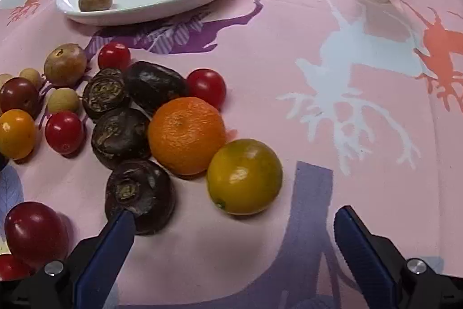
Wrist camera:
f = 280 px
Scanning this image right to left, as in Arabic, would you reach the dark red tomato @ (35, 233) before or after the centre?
after
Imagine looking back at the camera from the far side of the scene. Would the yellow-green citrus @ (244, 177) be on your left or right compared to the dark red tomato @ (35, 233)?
left
